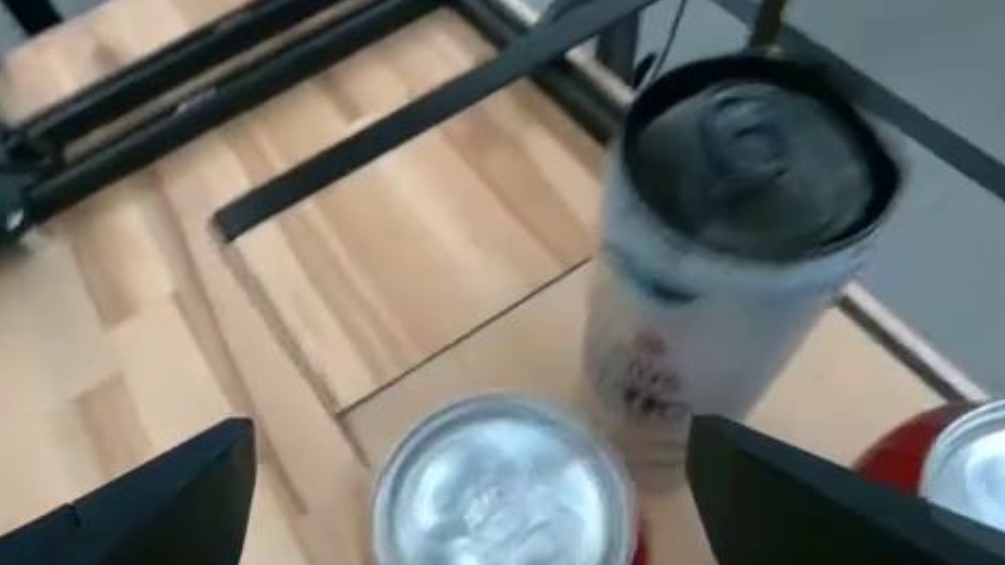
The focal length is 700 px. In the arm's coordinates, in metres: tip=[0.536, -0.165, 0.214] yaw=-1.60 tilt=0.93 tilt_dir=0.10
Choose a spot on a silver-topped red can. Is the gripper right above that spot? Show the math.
Silver-topped red can: at (510, 538)
Where the gripper would land: (499, 521)
Gap right in the picture ≈ 0.002 m
Gap up in the picture ≈ -0.003 m
Picture right, in the arm's axes = (cos(yaw), sin(yaw)) = (cos(-1.60), sin(-1.60)) = (-0.029, -1.000)
Picture up, in the arm's axes = (-sin(yaw), cos(yaw)) = (1.000, -0.029)
Move = gap right · picture right + gap up · picture up = 0.002 · (-0.029, -1.000) + (-0.003) · (1.000, -0.029) = (-0.003, -0.002) m
Target = tip + move = (0.536, -0.165) + (-0.003, -0.002) = (0.533, -0.167) m
Distance to move = √((-0.003)² + (-0.002)²) = 0.004 m
Lined up (within 0.02 m)? 0.004 < 0.02, so yes
